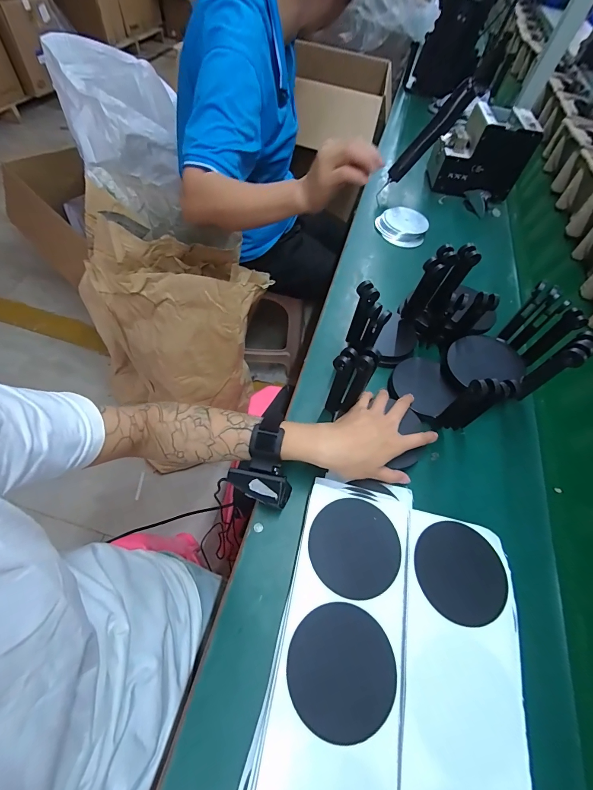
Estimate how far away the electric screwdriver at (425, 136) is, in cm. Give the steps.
Opposite edges: (475, 82), (376, 199)
Physical size across the view ≈ 32.7 cm
Apparent size = √((475 - 376)² + (199 - 82)²) = 153 px
Focal length ≈ 330 px
Distance = focal length × physical size / apparent size = 330 × 32.7 / 153 = 70.5 cm
